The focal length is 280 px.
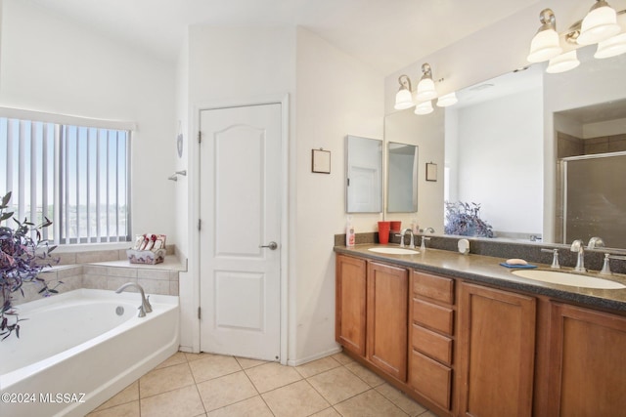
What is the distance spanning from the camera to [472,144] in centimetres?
210

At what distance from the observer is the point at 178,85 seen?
2.87 metres

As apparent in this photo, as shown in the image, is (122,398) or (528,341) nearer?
(528,341)

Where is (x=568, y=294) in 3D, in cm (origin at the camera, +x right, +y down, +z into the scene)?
(98, 33, 107)

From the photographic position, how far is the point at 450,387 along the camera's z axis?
4.90 feet

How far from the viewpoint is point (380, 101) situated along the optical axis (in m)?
2.67

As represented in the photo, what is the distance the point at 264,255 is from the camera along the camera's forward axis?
2209 mm

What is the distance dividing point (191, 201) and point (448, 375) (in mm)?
2146

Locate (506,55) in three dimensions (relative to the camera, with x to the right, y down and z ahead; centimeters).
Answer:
(130, -103, 186)

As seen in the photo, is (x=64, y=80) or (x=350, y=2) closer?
(x=350, y=2)

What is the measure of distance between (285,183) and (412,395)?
5.49 ft

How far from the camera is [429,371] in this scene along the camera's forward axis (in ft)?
5.24

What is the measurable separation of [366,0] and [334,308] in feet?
7.55

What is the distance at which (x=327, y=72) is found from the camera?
230 cm

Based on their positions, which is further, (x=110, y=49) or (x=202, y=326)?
(x=110, y=49)

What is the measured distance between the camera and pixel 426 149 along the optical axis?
2449mm

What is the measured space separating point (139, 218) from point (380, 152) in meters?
2.55

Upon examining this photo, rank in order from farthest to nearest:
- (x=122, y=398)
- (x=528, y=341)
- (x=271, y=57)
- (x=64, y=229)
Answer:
1. (x=64, y=229)
2. (x=271, y=57)
3. (x=122, y=398)
4. (x=528, y=341)

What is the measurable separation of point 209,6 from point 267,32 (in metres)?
0.43

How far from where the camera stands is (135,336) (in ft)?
6.46

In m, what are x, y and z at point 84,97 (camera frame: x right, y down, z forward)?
(-2.16, -1.06, 2.62)

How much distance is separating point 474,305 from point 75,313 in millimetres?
2965

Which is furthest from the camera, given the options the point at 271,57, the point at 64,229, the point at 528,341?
the point at 64,229
